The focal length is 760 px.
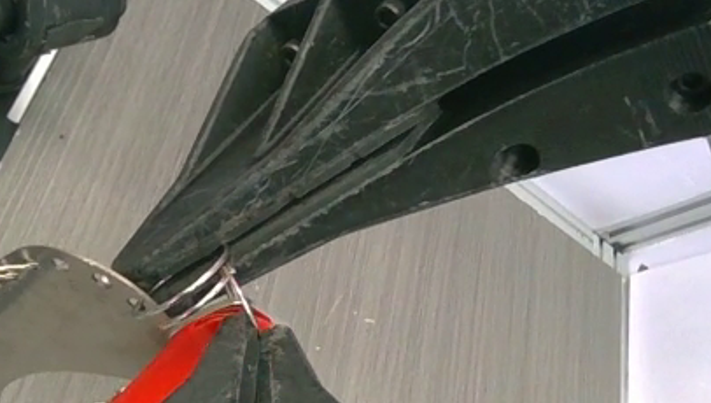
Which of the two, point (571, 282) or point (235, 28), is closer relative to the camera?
point (235, 28)

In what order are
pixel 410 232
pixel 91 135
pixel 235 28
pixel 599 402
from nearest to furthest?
pixel 91 135 → pixel 235 28 → pixel 410 232 → pixel 599 402

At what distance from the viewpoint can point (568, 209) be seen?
40.41 inches

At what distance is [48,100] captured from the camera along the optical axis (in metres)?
0.536

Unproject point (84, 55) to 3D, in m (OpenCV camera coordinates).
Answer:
(-0.209, -0.113, 0.572)

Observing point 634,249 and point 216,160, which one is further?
point 634,249

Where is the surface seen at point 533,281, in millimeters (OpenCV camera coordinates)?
(192, 89, 853)

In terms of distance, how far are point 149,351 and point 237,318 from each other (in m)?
0.029

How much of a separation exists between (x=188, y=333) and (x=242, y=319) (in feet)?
0.067

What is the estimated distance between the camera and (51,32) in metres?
0.417

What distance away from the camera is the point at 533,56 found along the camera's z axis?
0.489 feet

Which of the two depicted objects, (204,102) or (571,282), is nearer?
(204,102)

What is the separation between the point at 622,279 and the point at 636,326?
0.199ft

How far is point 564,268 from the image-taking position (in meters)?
0.904

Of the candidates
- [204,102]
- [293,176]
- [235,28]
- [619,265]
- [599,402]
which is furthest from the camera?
[619,265]

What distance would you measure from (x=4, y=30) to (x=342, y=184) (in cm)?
33.4

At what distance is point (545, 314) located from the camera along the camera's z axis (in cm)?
84.5

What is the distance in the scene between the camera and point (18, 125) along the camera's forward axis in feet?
1.678

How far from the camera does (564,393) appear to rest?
821mm

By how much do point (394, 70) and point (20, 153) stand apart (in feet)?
1.428

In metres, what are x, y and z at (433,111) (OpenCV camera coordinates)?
(0.015, -0.017, 0.152)

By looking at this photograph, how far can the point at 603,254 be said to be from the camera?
0.994 m
